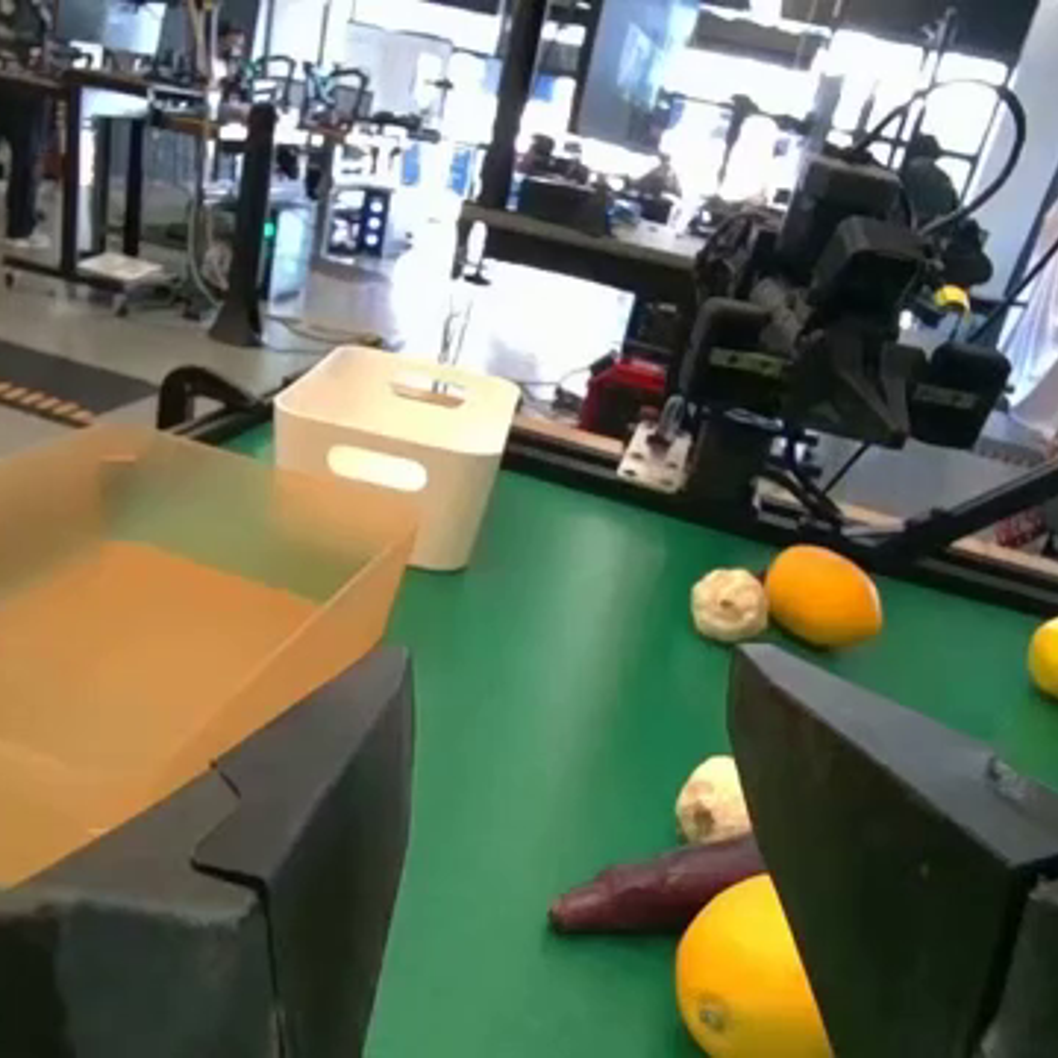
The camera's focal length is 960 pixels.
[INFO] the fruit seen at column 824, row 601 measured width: 7 cm
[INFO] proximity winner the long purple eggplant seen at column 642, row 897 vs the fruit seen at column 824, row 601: the long purple eggplant
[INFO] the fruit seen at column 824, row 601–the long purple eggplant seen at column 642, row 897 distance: 30 cm
